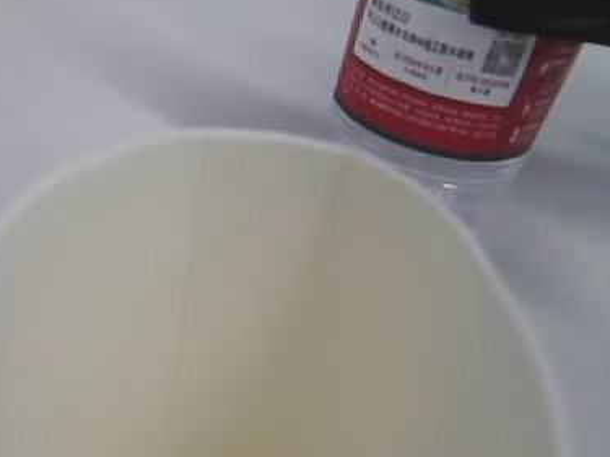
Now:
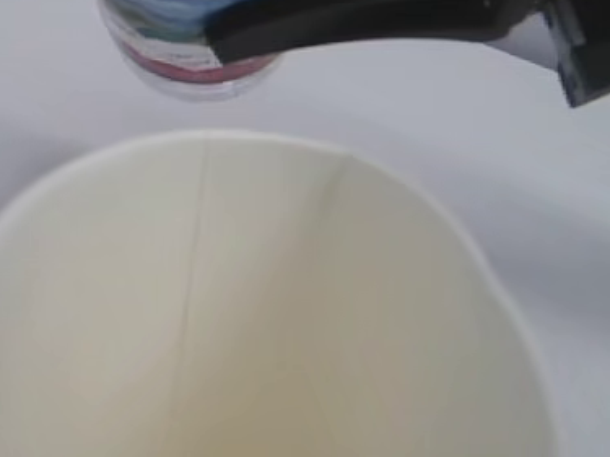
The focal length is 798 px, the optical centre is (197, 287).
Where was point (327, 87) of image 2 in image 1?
hidden
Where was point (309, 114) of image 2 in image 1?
hidden
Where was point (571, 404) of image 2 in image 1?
out of view
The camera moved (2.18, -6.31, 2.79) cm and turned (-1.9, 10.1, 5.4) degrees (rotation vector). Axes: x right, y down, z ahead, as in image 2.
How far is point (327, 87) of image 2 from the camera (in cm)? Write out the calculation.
Match in image 1: hidden, so can't triangulate
Estimated depth ≈ 48.2 cm
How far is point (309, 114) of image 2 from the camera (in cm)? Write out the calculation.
Match in image 1: hidden, so can't triangulate
Estimated depth ≈ 44.2 cm
